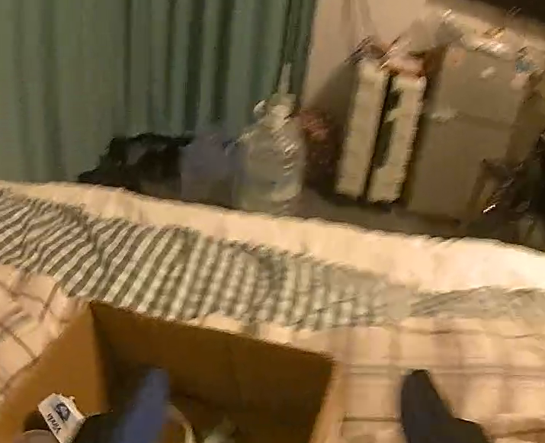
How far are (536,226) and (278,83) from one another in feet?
4.746

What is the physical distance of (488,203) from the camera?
1.383m

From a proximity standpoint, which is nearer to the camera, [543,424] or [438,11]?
[543,424]

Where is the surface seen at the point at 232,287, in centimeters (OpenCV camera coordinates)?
(-4.7, 7.6, 54.2)

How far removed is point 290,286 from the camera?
1.769 feet

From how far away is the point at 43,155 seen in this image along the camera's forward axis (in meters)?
1.618

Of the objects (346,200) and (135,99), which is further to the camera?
(135,99)

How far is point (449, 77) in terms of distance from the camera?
176.1 cm

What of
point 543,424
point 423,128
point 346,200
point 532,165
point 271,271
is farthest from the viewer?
point 346,200

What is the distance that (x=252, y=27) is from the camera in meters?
2.167

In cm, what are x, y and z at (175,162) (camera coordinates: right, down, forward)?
(-46.0, -28.5, 220.1)

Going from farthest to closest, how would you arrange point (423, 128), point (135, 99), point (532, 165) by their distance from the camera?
point (135, 99)
point (423, 128)
point (532, 165)

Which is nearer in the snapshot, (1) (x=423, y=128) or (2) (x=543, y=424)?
(2) (x=543, y=424)

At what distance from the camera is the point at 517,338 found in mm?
401

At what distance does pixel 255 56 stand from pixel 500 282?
1849mm

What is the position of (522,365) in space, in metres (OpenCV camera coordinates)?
(0.228, 0.128, 0.370)

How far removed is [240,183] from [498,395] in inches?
61.08

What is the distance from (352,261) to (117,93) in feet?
6.241

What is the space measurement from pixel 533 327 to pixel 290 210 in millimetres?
1480

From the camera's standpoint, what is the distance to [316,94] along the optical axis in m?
2.266

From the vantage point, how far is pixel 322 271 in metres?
0.587

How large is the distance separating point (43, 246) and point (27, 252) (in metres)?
0.023

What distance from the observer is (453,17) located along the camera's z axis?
6.416 feet
